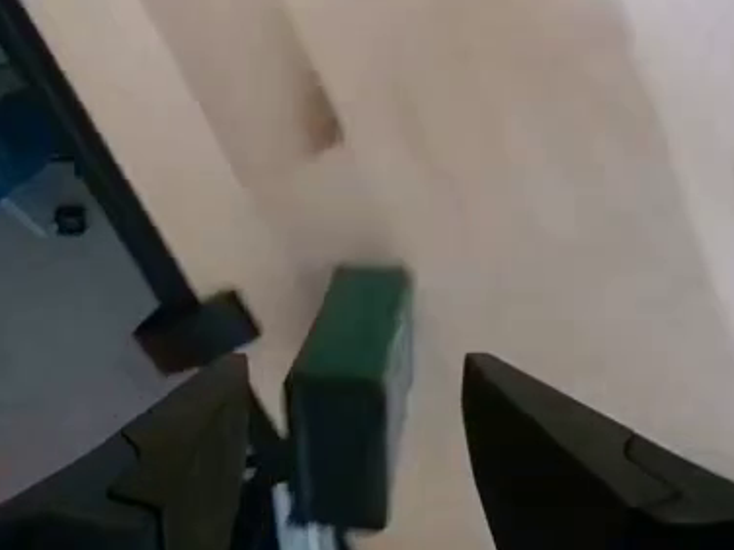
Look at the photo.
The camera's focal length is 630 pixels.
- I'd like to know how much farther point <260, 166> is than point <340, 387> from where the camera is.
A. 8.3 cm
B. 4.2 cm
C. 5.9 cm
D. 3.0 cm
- C.
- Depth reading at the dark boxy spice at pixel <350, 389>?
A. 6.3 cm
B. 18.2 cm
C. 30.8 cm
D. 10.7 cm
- B.
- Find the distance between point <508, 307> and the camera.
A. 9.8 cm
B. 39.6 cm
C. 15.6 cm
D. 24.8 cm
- D.
